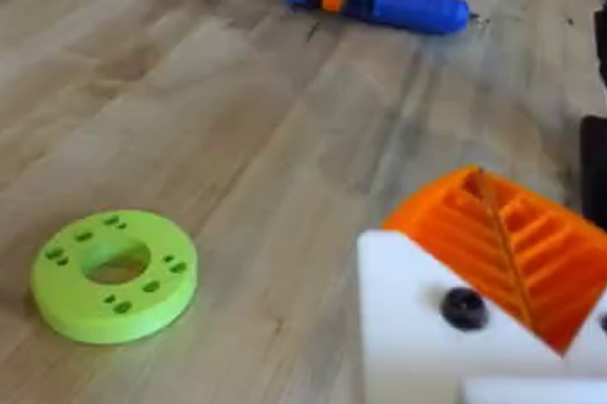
Do you know how wide the lime-green disc seen at <131, 243> is? A rough figure will do. Spell it out.
Answer: Eighty-eight millimetres.
Estimate the distance between the camera and the lime-green disc seen at <131, 243>. A rough figure will do. Spell it out.
Answer: Three hundred sixty-three millimetres.
Find the distance between the screw seen at <463, 311> and the camera. A rough figure will do. Spell it out.
Answer: One hundred ten millimetres.
From the lime-green disc seen at <131, 243>, how far is the screw seen at <463, 311>? A rough figure will do. Spell it out.
Answer: Two hundred eighty-nine millimetres.
